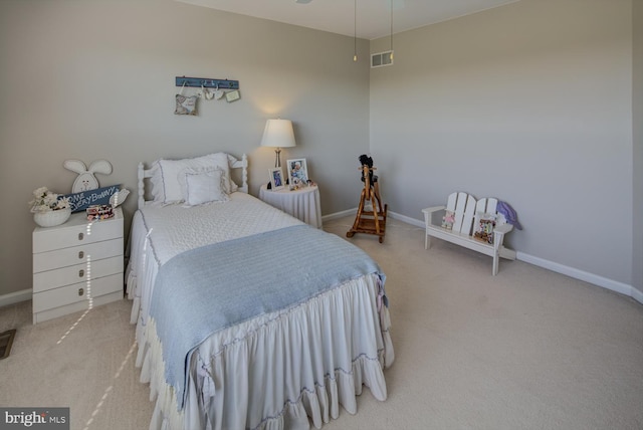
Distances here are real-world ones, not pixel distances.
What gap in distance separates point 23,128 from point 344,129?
10.9 feet

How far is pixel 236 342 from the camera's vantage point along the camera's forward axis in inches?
50.8

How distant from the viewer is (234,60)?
340cm

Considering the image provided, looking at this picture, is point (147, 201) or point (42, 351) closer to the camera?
point (42, 351)

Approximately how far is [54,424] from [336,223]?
3404 mm

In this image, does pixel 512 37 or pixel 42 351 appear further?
pixel 512 37

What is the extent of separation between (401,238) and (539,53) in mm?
2249

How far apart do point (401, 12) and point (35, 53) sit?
3248 millimetres

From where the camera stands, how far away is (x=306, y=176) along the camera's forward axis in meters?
3.97

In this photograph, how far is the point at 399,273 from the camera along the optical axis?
3102 mm

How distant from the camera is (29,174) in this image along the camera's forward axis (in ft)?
8.36

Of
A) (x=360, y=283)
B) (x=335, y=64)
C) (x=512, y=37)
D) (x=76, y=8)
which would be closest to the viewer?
(x=360, y=283)

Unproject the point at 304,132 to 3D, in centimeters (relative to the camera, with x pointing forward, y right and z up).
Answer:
(413, -21, 104)

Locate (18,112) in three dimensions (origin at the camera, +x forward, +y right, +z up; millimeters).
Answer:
(2439, -2254, 766)

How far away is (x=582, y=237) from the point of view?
2865 mm

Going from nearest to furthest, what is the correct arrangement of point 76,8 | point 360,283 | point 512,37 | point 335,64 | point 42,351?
point 360,283
point 42,351
point 76,8
point 512,37
point 335,64

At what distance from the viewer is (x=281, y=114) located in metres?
3.88

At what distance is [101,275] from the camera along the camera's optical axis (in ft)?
8.34

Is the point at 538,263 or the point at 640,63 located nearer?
the point at 640,63

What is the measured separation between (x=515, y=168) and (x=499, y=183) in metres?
0.22

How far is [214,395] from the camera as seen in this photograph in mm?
1224

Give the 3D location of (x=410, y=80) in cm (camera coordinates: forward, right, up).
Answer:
(416, 113, 170)

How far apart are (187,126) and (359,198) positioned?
8.64 feet
